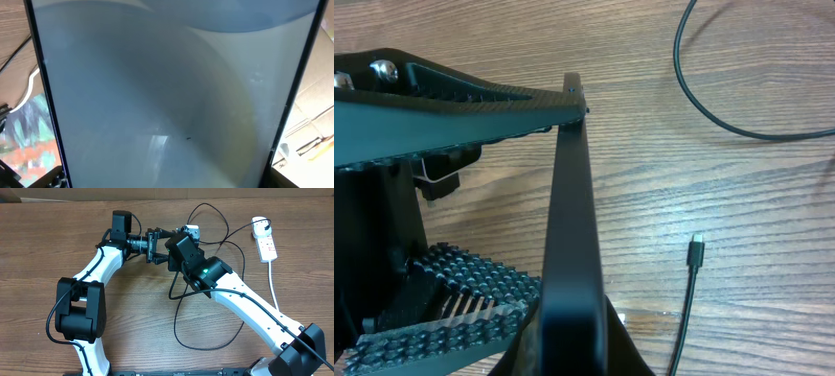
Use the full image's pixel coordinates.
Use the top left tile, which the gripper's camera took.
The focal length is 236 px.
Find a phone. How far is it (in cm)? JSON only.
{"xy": [164, 110], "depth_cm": 7.7}
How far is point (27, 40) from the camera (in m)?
0.37
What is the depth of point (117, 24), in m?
0.07
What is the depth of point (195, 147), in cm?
8.3
